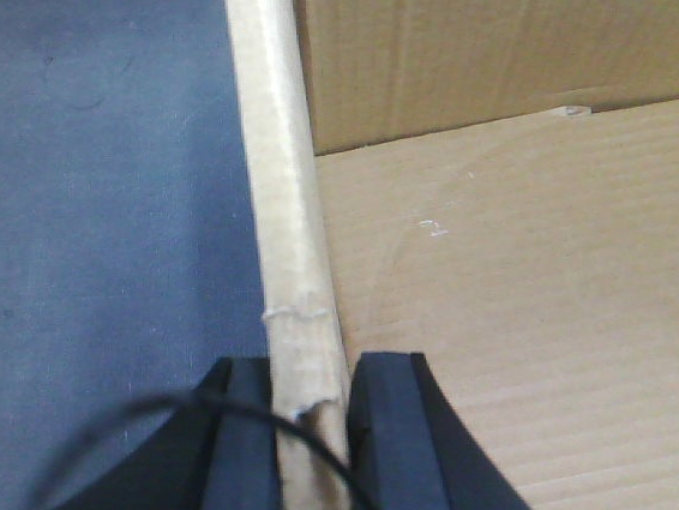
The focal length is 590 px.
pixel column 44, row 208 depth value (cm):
56.3
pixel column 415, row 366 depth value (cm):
10.0
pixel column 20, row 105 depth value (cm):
63.5
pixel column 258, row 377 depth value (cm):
10.2
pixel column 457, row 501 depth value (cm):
7.2
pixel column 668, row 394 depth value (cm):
28.2
